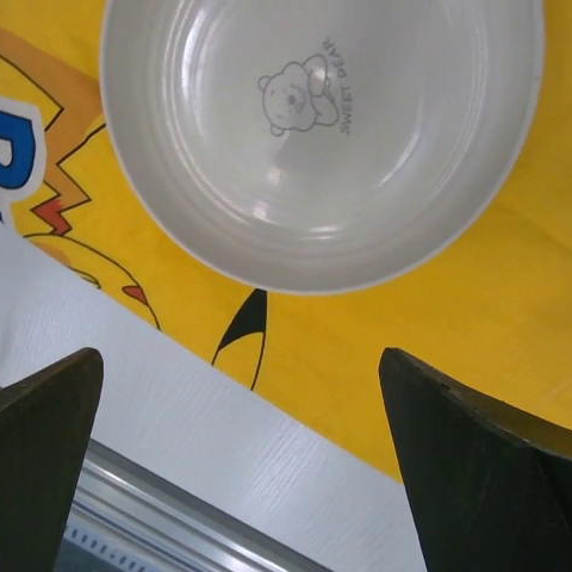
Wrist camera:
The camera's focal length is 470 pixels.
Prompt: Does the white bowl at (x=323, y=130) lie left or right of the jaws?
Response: Right.

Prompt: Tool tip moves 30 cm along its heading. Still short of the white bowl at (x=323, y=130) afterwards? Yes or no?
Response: No.

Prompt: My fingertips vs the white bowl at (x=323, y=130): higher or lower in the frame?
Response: Lower.

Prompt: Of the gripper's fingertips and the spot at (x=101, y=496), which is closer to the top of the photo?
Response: The gripper's fingertips.

